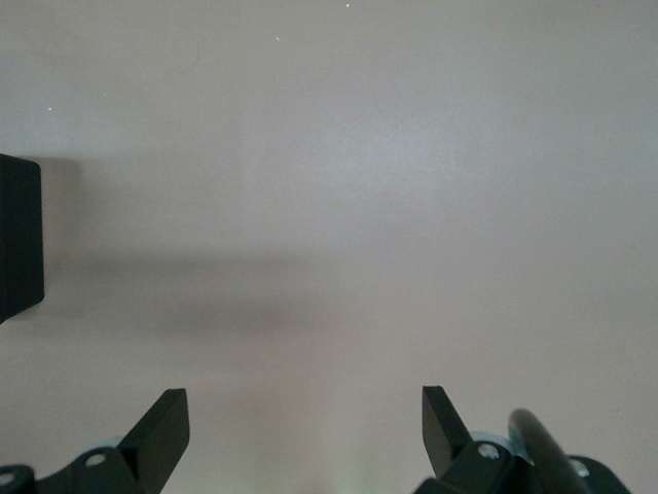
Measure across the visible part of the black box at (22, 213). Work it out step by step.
Physical span: about 21.8 cm
Edges: (22, 160), (22, 311)
Span in pixels = 311 - 160 = 151 px
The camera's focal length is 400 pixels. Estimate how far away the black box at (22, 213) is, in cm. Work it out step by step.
Distance = focal length * physical span / span in pixels = 400 * 21.8 / 151 = 57.7 cm
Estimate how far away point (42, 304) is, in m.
0.637
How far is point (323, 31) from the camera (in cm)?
59.3
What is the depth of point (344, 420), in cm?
67.5
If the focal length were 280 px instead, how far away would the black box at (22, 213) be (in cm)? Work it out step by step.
Distance = focal length * physical span / span in pixels = 280 * 21.8 / 151 = 40.4 cm
